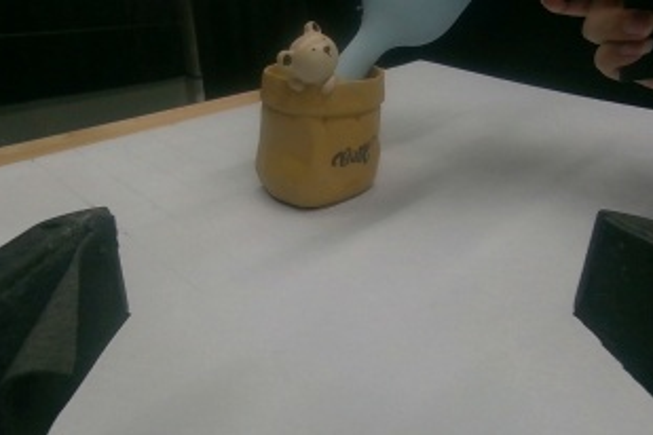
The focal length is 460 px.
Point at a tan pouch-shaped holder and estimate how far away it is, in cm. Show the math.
Pixel: (320, 131)
Opposite edges: (260, 132), (376, 140)
Span in pixels = sqrt((376 - 260)**2 + (140 - 132)**2) = 116 px
True span ~ 7.3 cm
Depth = focal length * true span / span in pixels = 460 * 7.3 / 116 = 28.9 cm
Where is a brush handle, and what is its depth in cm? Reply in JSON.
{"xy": [649, 68], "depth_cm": 28.0}
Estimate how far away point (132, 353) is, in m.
0.189
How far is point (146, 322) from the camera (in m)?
0.205
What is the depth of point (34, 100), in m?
1.437
